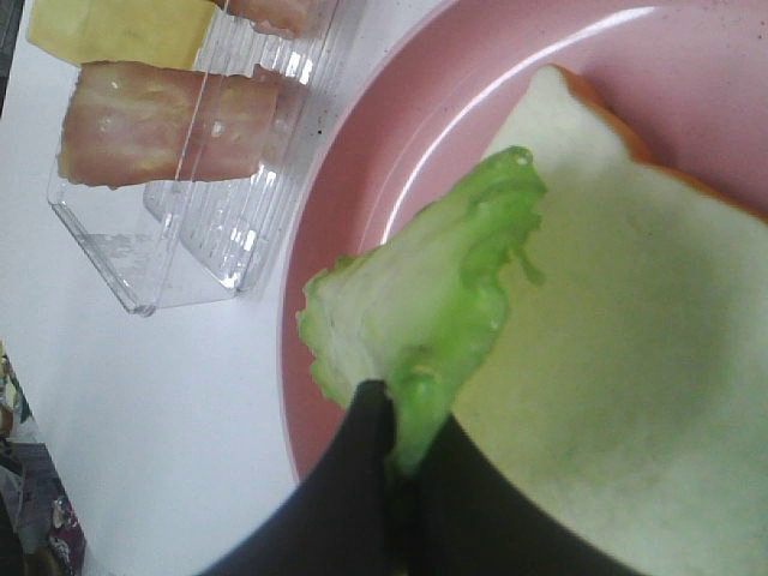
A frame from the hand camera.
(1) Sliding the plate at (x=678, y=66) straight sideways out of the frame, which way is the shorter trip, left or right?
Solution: right
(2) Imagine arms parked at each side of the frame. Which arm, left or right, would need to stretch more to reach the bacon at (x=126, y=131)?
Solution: right
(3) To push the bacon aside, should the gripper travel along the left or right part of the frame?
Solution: left
